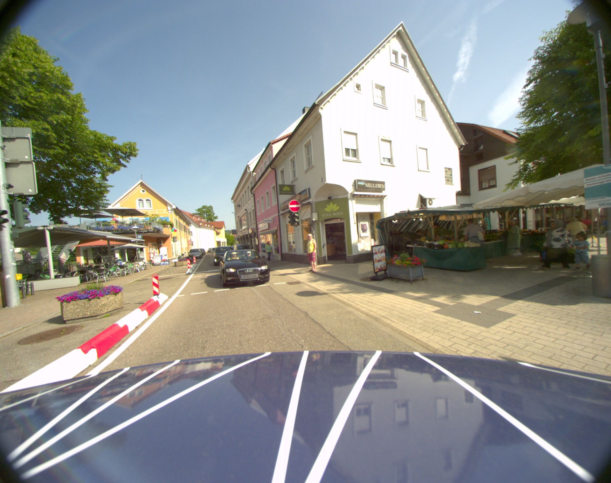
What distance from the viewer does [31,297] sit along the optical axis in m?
9.50

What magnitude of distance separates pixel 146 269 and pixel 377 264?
21.5 m

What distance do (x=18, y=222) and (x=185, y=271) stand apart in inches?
359

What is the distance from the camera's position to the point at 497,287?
5703mm

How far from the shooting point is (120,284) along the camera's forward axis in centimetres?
1157

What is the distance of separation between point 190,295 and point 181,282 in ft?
11.8

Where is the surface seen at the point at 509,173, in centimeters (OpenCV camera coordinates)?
(1467, -508, 1549)

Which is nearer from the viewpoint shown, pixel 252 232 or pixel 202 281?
pixel 202 281

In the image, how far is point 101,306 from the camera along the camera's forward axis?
17.0 feet

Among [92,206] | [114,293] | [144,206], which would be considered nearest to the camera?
[114,293]

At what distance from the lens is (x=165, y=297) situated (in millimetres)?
7650

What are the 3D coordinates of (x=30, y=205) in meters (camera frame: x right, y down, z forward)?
(-14.48, -2.02, 11.23)

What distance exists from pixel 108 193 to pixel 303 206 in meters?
13.3

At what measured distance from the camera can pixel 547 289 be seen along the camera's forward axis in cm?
525

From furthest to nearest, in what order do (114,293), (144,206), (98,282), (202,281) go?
(144,206) → (98,282) → (202,281) → (114,293)

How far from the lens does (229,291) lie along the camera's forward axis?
25.5ft

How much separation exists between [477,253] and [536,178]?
4.47 metres

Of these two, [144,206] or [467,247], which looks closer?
[467,247]

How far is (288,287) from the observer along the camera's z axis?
8.17 metres

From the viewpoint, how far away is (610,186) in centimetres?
418

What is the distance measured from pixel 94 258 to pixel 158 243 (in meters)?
6.66

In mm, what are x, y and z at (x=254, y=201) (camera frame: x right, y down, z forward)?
(-6120, -4969, 25091)
